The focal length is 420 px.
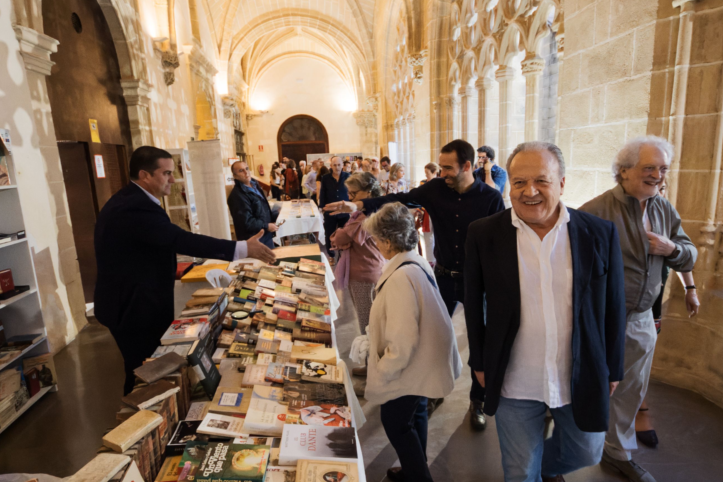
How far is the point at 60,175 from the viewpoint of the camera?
4696 millimetres

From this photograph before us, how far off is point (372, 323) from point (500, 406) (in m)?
0.66

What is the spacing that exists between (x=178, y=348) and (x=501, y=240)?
5.18 feet

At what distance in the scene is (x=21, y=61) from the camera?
4.15 metres

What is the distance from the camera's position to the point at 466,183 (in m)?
2.83

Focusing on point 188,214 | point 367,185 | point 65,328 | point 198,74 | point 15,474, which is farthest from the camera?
point 198,74

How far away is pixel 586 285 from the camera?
1580 millimetres

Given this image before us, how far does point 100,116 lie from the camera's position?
6.08 m

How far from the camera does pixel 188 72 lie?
34.0ft

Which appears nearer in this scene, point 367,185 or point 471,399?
point 471,399

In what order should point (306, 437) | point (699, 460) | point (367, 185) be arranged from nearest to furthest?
point (306, 437)
point (699, 460)
point (367, 185)

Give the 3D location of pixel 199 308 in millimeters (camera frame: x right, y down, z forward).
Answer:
(-986, 416, 2639)

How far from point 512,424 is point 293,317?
1414mm

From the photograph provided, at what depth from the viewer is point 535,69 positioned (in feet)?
16.5

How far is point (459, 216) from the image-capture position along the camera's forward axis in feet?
9.39

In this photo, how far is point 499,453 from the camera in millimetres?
2609

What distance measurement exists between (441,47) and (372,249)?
20.1ft

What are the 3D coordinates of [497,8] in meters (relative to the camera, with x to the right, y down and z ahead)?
(1.90, -3.21, 5.79)

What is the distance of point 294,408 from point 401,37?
12.0 meters

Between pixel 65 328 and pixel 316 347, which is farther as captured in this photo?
pixel 65 328

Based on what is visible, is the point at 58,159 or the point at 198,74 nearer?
the point at 58,159

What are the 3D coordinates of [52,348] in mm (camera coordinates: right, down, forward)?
(-3071, 1080, 4369)

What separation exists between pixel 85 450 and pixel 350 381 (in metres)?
2.01
